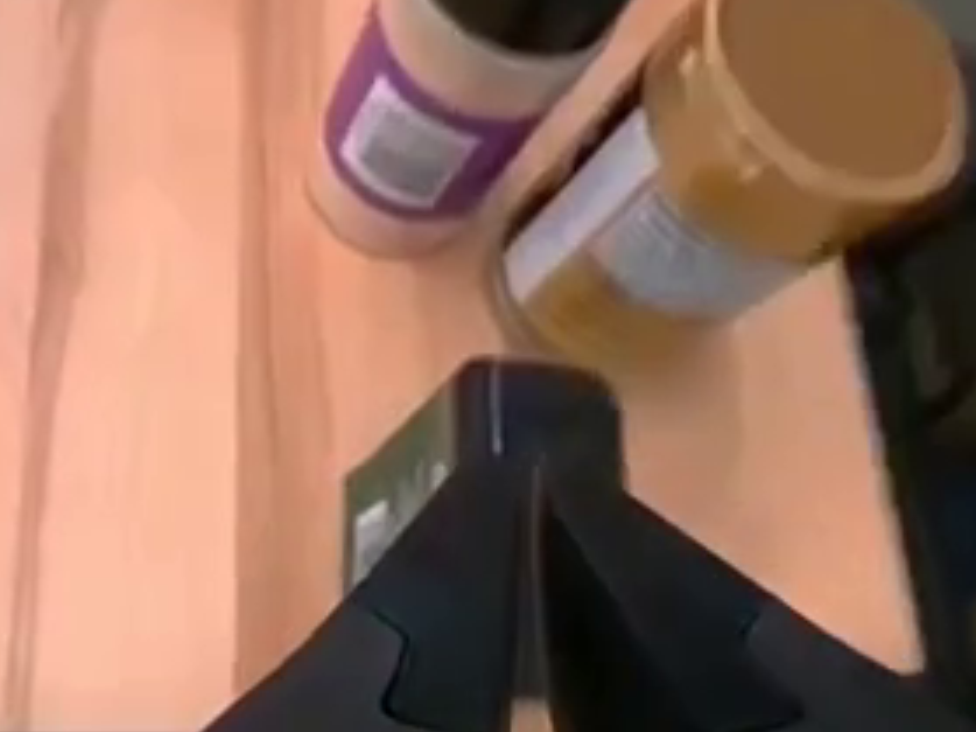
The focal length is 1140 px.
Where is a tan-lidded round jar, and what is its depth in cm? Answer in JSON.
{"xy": [722, 162], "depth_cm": 21.0}
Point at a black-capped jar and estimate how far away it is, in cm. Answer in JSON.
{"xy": [477, 33], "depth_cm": 21.5}
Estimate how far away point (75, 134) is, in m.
0.280
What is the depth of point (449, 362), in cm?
29.0
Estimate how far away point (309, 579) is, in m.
0.257
